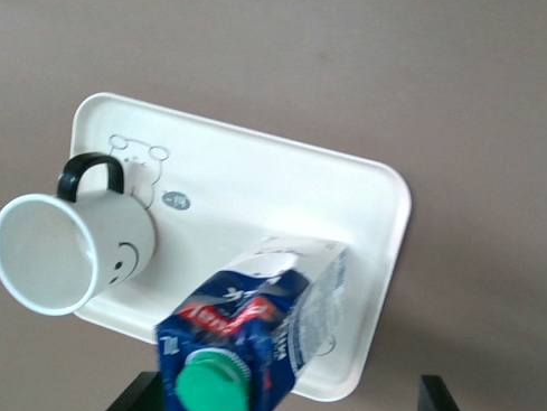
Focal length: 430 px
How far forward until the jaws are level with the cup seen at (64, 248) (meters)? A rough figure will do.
Approximately 0.24 meters.
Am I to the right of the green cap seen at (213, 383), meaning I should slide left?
Yes
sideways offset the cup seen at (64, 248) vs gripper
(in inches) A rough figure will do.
Best guess: 9 inches left.
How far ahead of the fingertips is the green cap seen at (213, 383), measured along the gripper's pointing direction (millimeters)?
24 millimeters or so.
